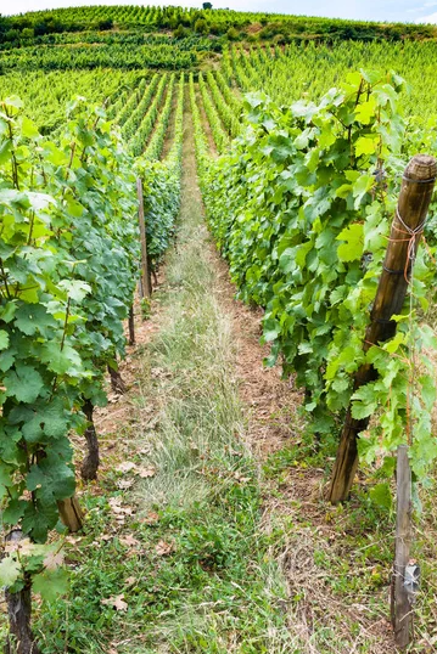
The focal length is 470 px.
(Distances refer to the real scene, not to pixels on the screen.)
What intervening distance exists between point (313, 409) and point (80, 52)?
6068 cm

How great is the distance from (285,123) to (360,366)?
2352mm

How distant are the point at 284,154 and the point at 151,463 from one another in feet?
8.66

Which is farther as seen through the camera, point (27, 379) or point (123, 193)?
point (123, 193)

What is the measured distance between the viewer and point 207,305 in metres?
6.51

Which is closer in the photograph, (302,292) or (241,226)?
(302,292)

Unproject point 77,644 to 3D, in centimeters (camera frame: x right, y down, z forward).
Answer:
(-71, 160, 234)

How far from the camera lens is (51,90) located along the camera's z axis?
37173mm

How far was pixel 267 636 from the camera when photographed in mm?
2235

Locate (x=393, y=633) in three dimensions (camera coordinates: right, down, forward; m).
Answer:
(0.85, 1.49, 2.29)

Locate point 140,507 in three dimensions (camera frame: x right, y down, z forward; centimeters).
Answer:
(-56, 130, 334)

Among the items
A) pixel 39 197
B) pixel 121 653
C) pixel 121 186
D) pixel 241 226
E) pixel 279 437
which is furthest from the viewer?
pixel 241 226

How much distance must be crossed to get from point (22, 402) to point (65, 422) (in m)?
0.21

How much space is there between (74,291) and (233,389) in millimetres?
2547

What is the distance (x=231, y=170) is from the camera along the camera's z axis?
25.6 feet

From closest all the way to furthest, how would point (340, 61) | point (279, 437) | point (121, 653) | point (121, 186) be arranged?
point (121, 653)
point (279, 437)
point (121, 186)
point (340, 61)

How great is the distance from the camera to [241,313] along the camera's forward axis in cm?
728

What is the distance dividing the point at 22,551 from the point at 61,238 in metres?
2.01

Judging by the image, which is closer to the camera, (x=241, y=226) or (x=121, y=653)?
(x=121, y=653)

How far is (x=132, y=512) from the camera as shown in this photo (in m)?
3.33

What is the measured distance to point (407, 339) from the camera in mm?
2034

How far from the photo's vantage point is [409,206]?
6.38 ft

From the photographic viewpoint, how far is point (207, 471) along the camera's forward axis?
3.55 metres
